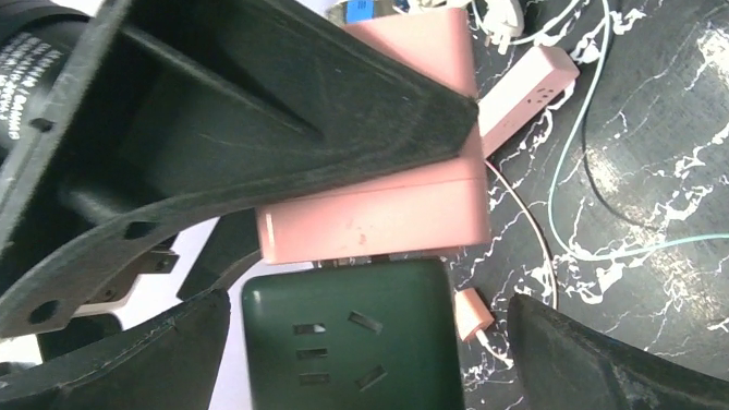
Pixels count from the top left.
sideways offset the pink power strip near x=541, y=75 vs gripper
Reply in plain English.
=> In the left-right direction, the pink power strip near x=541, y=75 is displaced from the claw by 13.2cm to the right.
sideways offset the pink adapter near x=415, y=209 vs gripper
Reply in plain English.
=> In the left-right direction, the pink adapter near x=415, y=209 is displaced from the claw by 1.2cm to the right.
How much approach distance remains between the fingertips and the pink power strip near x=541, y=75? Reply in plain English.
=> The approach depth from the fingertips to the pink power strip near x=541, y=75 is about 25.2cm.
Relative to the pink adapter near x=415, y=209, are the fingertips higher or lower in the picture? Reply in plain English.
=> The fingertips are lower in the picture.
